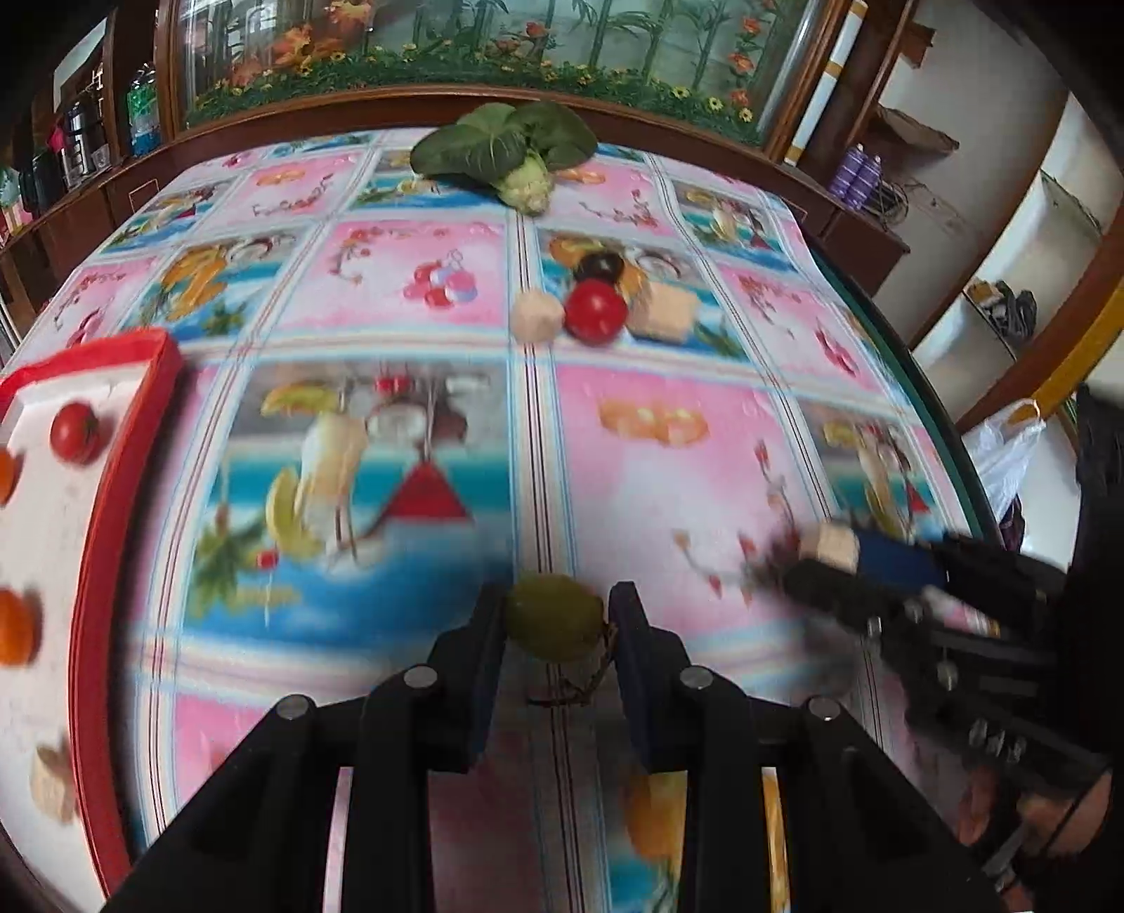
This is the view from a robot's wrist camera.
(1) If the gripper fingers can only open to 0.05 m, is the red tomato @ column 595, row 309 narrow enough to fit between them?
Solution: Yes.
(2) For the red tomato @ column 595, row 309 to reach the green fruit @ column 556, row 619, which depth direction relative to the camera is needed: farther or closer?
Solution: Closer.
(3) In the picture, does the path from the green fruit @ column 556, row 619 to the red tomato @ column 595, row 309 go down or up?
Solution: Up.
